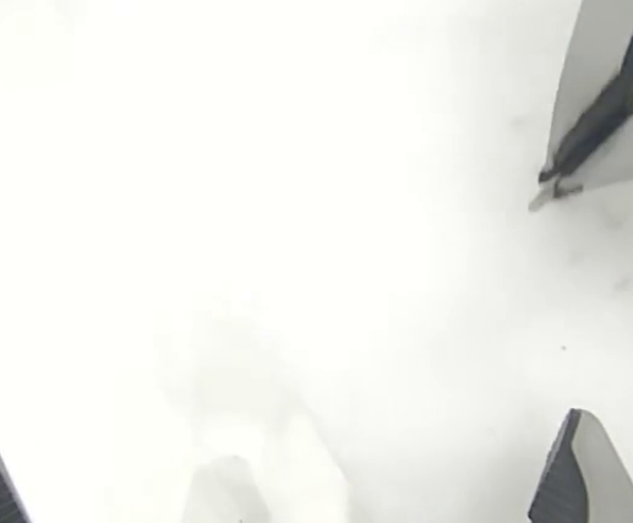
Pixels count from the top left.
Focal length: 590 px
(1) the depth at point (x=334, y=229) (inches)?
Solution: Around 8.9 in.
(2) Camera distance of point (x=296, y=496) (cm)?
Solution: I'd estimate 18.8 cm.
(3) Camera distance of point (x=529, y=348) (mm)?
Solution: Close to 196 mm.
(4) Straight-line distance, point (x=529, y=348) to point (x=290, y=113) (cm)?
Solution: About 13.0 cm apart.
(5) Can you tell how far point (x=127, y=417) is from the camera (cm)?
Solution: Around 21.0 cm.
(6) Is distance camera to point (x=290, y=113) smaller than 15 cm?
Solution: Nope
